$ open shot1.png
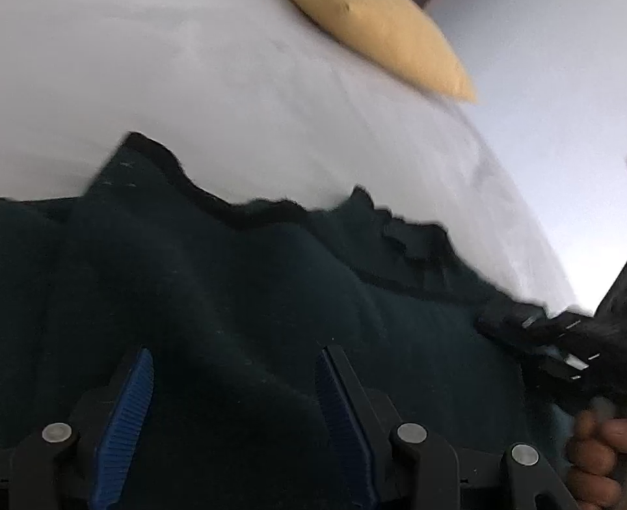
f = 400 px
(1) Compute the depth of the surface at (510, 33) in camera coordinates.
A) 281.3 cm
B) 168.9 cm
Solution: B
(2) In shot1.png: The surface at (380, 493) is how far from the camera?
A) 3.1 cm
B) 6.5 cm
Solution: B
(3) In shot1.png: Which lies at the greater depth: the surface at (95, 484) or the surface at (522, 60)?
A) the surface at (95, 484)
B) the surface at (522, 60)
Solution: B
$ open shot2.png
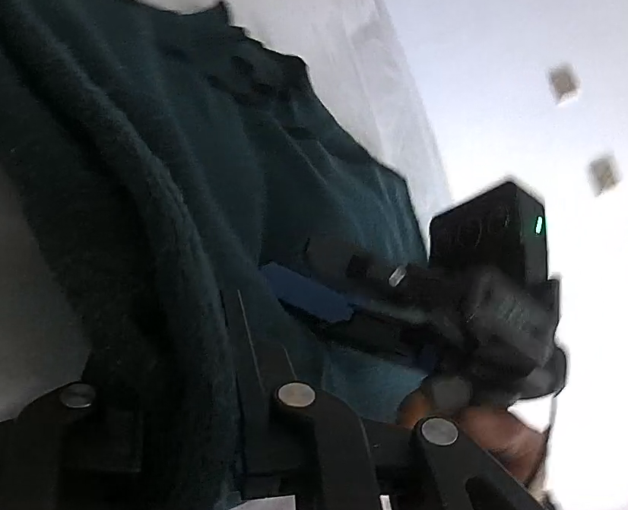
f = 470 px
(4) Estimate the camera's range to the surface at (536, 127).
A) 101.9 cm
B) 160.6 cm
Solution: B
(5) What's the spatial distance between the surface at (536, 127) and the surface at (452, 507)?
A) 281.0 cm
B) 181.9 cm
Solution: B
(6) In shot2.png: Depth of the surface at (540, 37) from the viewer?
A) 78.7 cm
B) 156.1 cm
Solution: B
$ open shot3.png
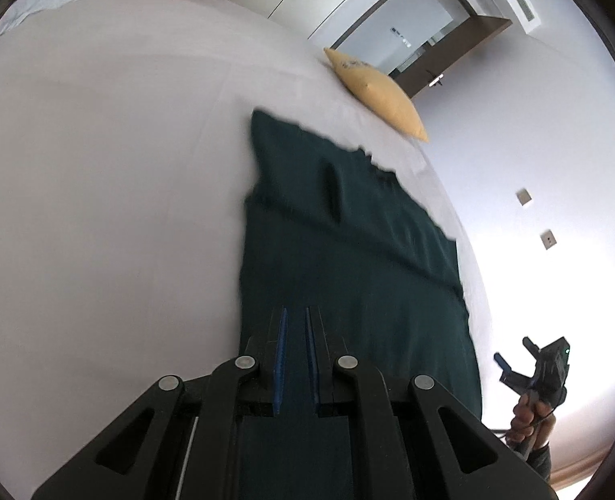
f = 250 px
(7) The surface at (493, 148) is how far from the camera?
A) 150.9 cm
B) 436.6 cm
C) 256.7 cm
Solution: A
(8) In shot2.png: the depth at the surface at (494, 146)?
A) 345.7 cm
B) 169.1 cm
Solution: B
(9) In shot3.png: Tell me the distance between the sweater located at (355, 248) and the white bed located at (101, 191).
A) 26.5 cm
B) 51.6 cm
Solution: A
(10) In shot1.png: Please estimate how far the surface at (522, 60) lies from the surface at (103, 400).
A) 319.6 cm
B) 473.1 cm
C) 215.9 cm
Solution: C
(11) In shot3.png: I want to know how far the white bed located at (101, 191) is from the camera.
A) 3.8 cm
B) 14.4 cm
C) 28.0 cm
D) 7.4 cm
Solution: B
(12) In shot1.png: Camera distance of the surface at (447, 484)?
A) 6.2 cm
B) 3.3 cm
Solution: A
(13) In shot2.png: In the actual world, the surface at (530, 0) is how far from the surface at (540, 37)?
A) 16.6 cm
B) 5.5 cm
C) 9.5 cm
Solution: A
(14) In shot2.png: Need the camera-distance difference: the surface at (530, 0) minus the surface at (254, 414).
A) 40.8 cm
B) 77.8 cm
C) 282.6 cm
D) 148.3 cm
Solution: D
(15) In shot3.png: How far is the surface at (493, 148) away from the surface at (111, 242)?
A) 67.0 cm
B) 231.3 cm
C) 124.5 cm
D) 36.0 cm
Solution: B
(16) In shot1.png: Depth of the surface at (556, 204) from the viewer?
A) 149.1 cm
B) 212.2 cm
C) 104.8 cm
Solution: A
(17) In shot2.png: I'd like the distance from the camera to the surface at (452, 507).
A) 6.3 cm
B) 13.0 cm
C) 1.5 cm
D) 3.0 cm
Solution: A
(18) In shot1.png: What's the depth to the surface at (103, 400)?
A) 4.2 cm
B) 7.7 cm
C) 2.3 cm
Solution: B
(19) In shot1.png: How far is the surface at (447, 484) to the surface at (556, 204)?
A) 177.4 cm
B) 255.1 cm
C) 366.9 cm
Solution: A
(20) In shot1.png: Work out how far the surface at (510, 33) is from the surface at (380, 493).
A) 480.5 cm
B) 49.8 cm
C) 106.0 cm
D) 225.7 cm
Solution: D
